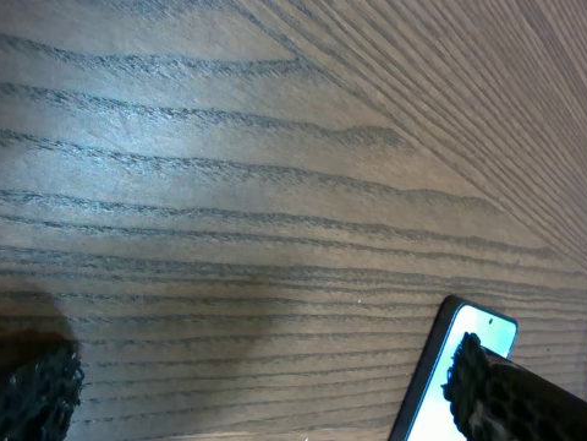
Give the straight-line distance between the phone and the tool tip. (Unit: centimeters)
13.7 centimetres
